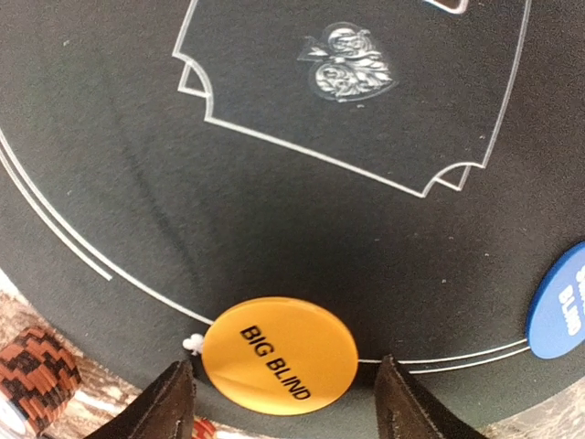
Point (x=360, y=141) is how far from the camera? I need it in centimetres. Return JSON.
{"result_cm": 7.3}

what is distance of point (x=226, y=100) to the camera
I need it in centimetres. Return JSON.
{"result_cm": 7.3}

what depth is point (x=315, y=387) at
I need it in centimetres. Return JSON.
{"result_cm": 9.2}

Distance, point (x=284, y=233) to point (x=532, y=91)? I need it in centimetres. Return JSON.
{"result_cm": 8.3}

Tell me how far into the scene point (x=270, y=214) sits, measured from the camera. I need it in centimetres. Return JSON.
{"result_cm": 8.0}

Can you tell how far point (x=236, y=93) is from the camera? I need it in centimetres. Return JSON.
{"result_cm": 7.2}

Guess how far point (x=284, y=233) is from the lens. I need it in centimetres. Return JSON.
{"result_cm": 8.1}

